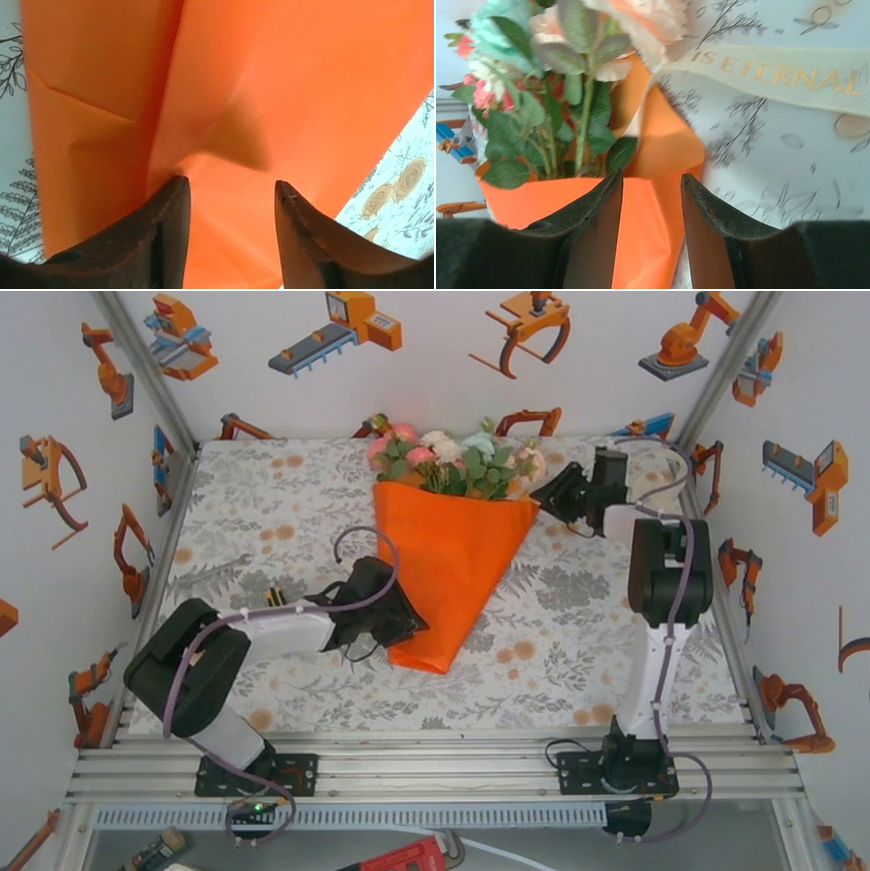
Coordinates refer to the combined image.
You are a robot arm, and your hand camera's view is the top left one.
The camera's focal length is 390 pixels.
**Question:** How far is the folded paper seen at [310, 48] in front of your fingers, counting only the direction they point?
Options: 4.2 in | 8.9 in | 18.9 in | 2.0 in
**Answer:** 2.0 in

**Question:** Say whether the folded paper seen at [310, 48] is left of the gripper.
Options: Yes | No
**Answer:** No

